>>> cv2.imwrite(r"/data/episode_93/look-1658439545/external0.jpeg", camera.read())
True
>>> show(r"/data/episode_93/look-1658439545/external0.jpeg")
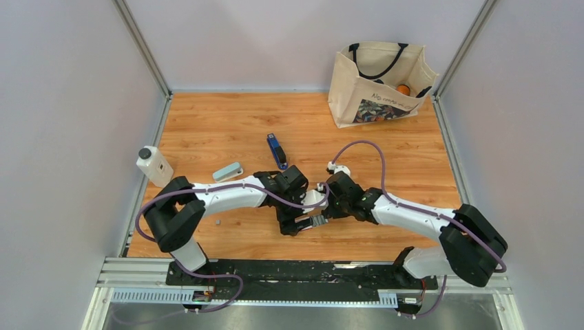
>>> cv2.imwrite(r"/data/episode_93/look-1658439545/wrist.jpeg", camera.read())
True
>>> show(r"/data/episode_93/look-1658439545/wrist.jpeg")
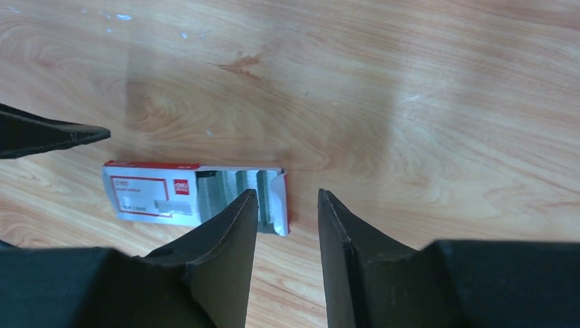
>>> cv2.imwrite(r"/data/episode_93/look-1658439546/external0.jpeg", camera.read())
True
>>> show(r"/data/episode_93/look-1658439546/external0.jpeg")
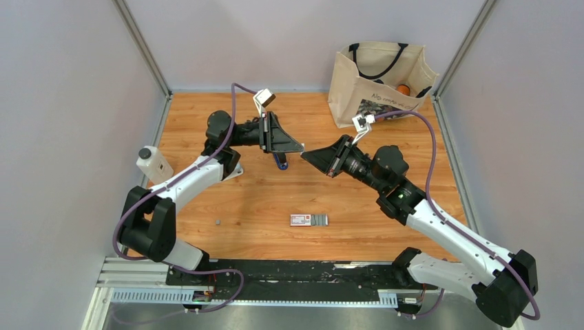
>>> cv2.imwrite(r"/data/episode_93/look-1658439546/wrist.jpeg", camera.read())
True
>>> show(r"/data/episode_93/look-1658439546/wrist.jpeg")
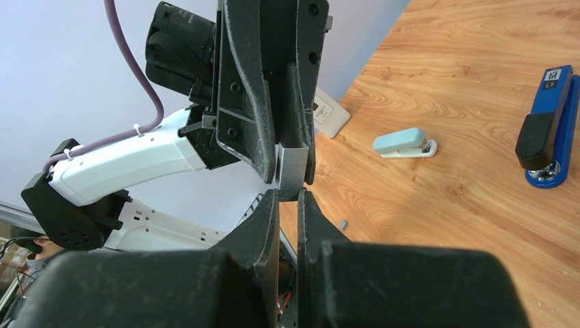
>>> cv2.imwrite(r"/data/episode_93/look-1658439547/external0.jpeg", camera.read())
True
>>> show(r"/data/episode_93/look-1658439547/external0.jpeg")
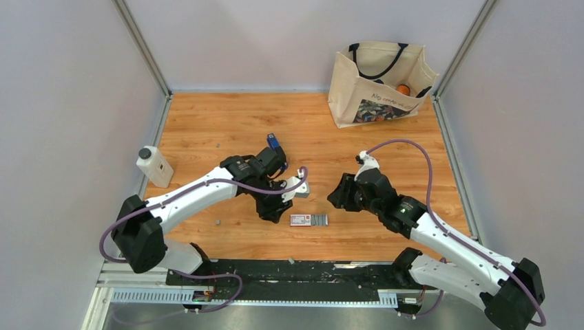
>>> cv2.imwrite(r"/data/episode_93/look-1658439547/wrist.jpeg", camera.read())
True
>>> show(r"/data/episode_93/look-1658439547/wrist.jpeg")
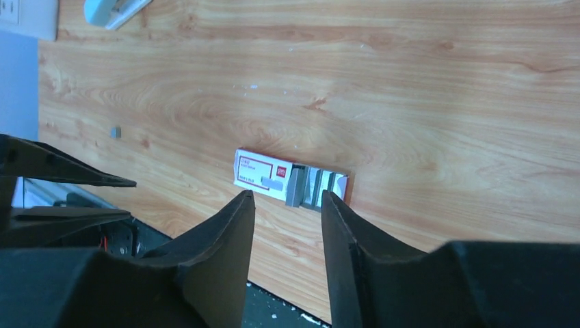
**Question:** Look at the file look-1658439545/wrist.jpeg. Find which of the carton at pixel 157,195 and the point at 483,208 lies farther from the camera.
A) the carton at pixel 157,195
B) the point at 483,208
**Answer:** A

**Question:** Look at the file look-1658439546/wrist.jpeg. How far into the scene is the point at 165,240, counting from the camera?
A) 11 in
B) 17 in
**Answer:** B

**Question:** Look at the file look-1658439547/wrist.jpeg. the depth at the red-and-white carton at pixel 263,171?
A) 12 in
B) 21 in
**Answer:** A

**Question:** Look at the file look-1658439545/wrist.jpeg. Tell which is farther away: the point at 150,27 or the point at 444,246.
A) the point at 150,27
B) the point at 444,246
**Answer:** A

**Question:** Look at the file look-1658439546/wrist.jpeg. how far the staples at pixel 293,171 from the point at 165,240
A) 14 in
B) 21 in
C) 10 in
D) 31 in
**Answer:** A

